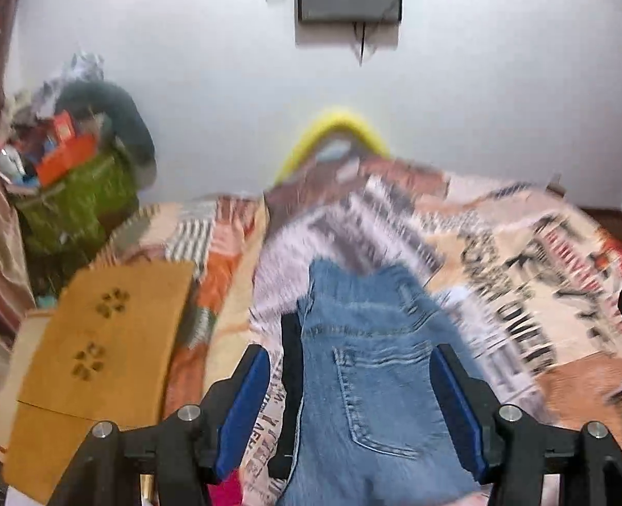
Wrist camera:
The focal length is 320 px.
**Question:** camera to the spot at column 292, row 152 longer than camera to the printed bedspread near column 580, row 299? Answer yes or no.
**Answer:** yes

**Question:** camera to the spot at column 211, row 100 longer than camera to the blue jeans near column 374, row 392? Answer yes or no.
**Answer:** yes

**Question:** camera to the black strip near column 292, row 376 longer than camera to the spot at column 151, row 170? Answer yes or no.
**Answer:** no

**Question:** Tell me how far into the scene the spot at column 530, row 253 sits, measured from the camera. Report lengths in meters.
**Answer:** roughly 0.451 meters

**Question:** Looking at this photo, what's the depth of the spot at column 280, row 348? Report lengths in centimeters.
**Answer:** roughly 40.2 centimeters

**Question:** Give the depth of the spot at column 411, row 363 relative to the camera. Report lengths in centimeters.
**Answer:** roughly 31.7 centimeters

